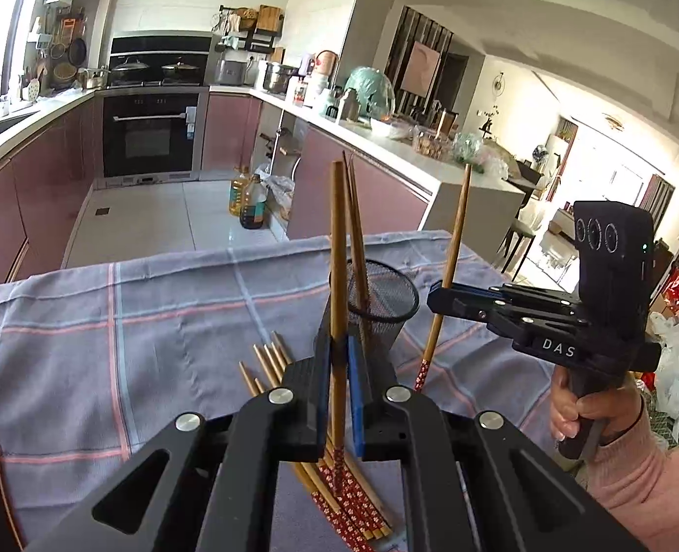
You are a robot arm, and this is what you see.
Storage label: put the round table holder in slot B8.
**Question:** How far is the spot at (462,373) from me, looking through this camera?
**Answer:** Around 0.338 m

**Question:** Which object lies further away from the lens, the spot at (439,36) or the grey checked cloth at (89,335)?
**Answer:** The spot at (439,36)

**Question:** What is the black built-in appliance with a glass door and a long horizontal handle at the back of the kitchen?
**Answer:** It is an oven.

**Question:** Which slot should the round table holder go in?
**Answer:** Slot B8.

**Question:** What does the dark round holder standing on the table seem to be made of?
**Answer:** It seems to be made of dark metal mesh.

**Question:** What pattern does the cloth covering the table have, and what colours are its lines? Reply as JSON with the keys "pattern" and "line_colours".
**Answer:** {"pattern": "checked", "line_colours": ["pink", "light blue"]}

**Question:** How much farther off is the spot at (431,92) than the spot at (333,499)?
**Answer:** Around 3.254 m

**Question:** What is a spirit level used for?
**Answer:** A spirit level is used to check whether a surface is perfectly horizontal or vertical.

